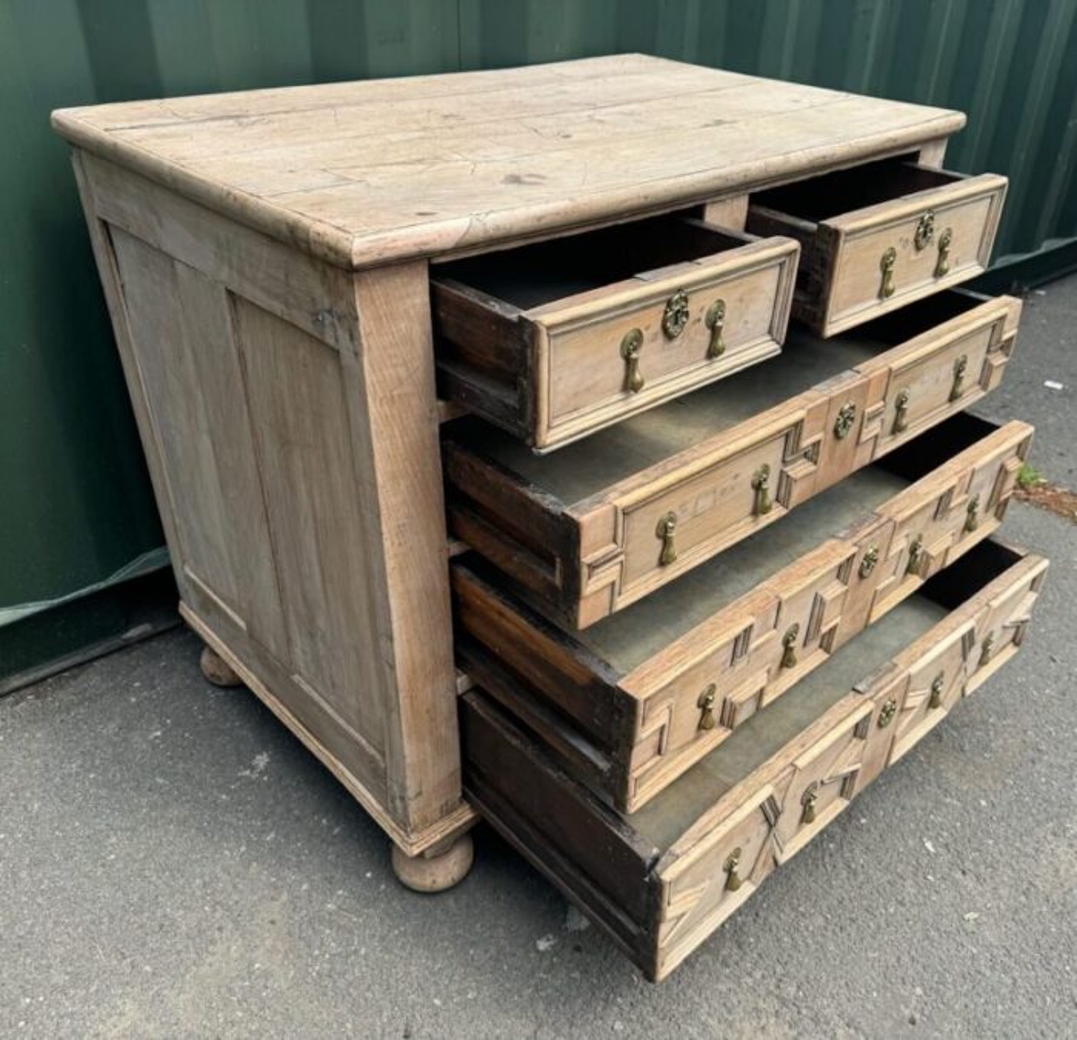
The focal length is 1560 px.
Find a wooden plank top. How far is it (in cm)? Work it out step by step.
Location: (490, 146)
Opposite edges: (71, 140), (963, 122)
Apparent size = √((963 - 71)² + (140 - 122)²) = 892 px
Actual size ≈ 101.0 cm
Distance from the camera = focal length · actual size / apparent size = 1560 · 101.0 / 892 = 176.6 cm
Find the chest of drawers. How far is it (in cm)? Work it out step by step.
Location: (570, 448)
Opposite edges: (54, 125), (970, 686)
Apparent size = √((970 - 54)² + (686 - 125)²) = 1074 px
Actual size ≈ 121.9 cm
Distance from the camera = focal length · actual size / apparent size = 1560 · 121.9 / 1074 = 177.1 cm
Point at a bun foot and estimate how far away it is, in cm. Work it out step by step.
Location: (434, 866)
Opposite edges: (397, 876), (474, 856)
Apparent size = √((474 - 397)² + (876 - 856)²) = 80 px
Actual size ≈ 9.9 cm
Distance from the camera = focal length · actual size / apparent size = 1560 · 9.9 / 80 = 193.1 cm
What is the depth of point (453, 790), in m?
1.892
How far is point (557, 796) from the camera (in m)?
1.755
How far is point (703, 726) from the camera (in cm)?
173.8
